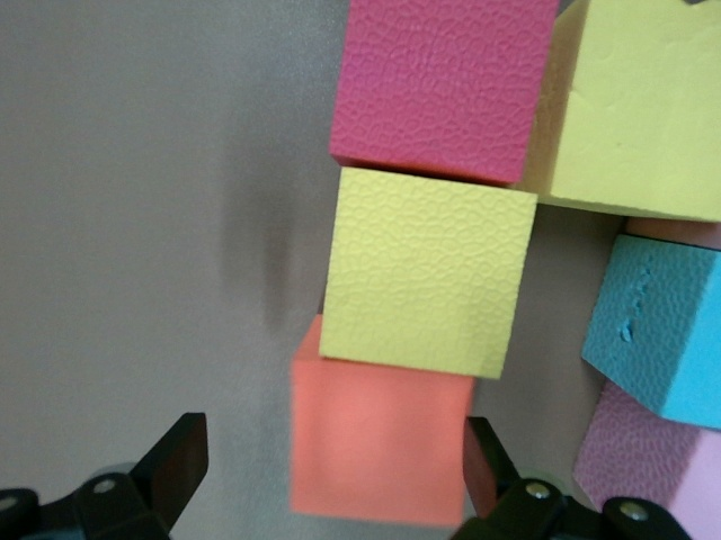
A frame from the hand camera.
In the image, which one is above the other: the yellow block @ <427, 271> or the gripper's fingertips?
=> the yellow block @ <427, 271>
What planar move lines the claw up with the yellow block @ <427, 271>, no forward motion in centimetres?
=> right: 3.0; up: 6.6
